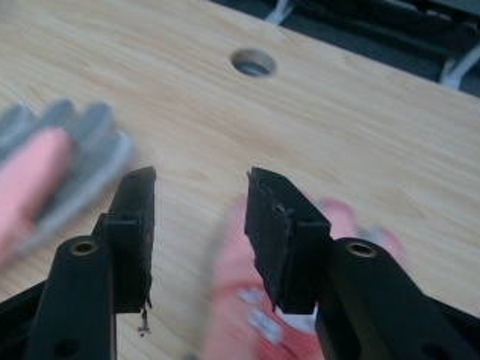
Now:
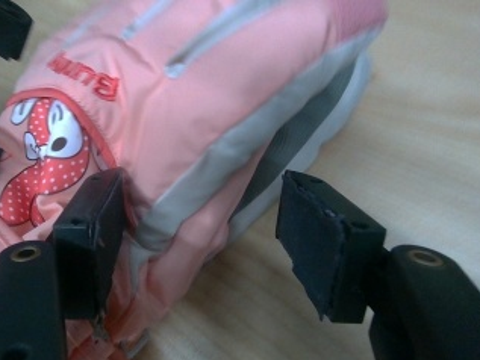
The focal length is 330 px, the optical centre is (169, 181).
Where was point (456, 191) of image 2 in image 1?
[180, 220]
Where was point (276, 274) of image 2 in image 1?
hidden
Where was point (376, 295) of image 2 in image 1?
on the gripper
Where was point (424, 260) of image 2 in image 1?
on the gripper
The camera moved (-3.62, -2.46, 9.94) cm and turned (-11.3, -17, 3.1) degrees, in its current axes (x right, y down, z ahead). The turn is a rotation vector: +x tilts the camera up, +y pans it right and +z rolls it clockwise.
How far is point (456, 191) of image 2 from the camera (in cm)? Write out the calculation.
In image 1: (180, 220)
Lens distortion: small
Without the rotation = (180, 220) rotated by (11.3, 17, -3.1) degrees = (283, 151)
Parallax in x = 283 − 456 = -173 px
Pixels from centre = 283 − 169 = 114 px
Depth = (focal length × move right − pixels from centre × move ahead) ÷ parallax = (330 × (-3.62) − 114 × 9.94) ÷ (-173) = (-1194.6 − 1133.16) ÷ (-173) = -2327.76 ÷ (-173) = 13.5 cm
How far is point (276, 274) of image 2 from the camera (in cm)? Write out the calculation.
In image 1: hidden, so can't triangulate
Estimated depth ≈ 13.5 cm
